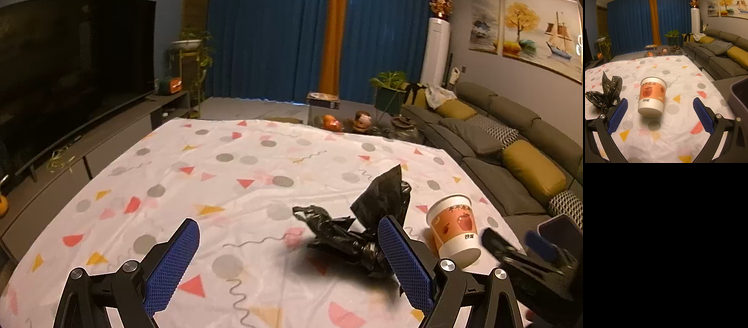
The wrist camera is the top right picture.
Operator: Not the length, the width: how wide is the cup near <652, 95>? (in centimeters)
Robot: Approximately 5.5 centimeters.
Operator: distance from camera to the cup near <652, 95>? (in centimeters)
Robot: Approximately 15.9 centimeters.
